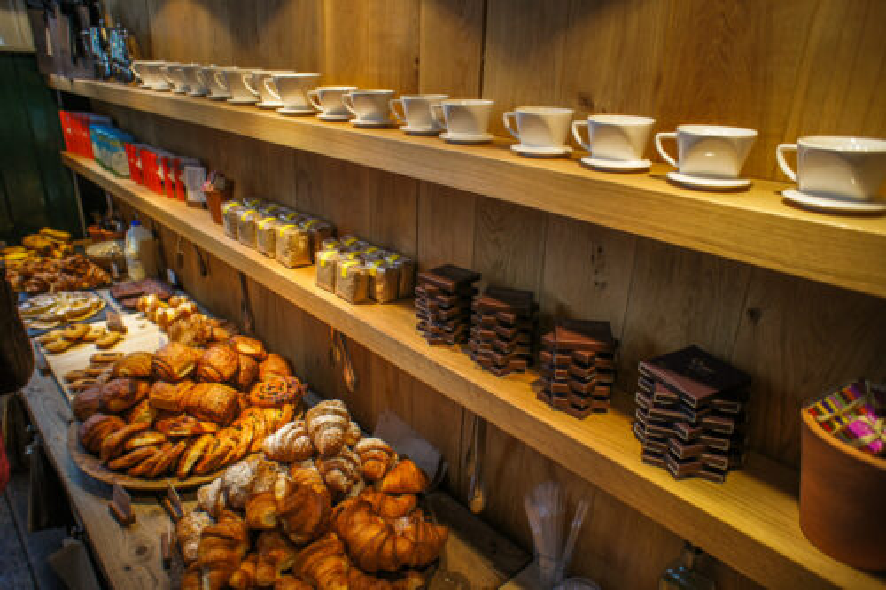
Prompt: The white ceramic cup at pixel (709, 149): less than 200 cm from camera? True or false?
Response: True

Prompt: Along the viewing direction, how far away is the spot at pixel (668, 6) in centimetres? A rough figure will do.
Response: 110

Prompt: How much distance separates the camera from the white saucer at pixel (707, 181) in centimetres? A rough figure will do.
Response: 96

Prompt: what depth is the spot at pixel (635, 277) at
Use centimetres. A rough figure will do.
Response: 124

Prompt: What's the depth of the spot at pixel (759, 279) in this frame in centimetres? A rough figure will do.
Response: 110

